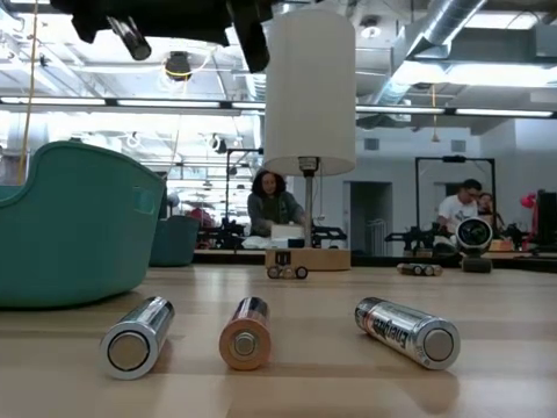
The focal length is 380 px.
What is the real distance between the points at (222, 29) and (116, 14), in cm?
7.3
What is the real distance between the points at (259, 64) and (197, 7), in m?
0.071
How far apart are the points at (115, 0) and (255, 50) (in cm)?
10.5
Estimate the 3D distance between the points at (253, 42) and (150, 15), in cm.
9.7
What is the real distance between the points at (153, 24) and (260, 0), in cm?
7.6
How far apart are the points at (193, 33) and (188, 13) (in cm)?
1.3
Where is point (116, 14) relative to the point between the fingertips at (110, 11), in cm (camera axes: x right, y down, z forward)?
0.1, -0.1, 0.6
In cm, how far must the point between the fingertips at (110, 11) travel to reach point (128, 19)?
1.1
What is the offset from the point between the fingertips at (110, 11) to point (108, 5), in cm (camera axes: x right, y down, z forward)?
0.3, 0.2, -1.1
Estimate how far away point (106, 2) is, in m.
0.246
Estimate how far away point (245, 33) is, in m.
0.317
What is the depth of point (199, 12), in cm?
26.3
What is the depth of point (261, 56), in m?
0.309
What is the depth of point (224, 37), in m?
0.273
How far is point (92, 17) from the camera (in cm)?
42.6
